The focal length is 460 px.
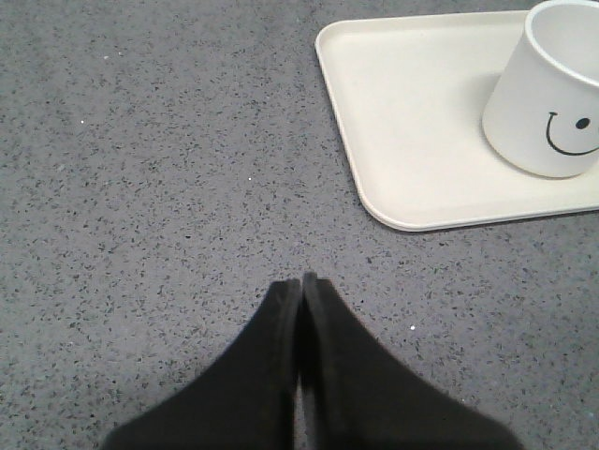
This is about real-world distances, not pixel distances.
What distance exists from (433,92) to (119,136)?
9.82 inches

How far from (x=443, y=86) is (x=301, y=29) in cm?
13.8

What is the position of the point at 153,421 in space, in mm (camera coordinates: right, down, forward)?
(-19, 28, 60)

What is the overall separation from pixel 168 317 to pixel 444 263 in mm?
171

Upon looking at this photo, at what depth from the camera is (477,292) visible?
0.281 m

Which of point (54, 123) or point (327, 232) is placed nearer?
point (327, 232)

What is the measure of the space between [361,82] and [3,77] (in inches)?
11.23

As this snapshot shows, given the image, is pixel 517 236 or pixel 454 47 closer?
pixel 517 236

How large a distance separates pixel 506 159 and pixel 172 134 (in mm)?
246

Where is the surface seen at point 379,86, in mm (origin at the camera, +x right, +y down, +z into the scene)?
(66, -97, 380)

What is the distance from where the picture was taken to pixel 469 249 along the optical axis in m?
0.298

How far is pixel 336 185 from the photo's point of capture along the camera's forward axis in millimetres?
321

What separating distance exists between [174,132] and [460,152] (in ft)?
0.701

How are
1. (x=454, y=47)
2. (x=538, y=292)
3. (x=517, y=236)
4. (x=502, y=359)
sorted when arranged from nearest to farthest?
(x=502, y=359) < (x=538, y=292) < (x=517, y=236) < (x=454, y=47)

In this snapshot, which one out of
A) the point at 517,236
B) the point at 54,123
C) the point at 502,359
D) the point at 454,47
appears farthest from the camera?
the point at 454,47

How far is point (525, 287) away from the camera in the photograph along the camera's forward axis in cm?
28.5

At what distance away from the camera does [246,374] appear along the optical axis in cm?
7.4

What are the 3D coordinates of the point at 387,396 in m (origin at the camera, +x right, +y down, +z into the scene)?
(0.013, 0.028, 0.067)

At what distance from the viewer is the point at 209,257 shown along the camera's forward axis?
0.932 feet

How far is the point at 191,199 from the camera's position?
12.11 inches

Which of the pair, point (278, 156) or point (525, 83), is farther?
point (278, 156)

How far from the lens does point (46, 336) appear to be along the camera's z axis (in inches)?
9.90

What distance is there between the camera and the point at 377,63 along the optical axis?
0.397m
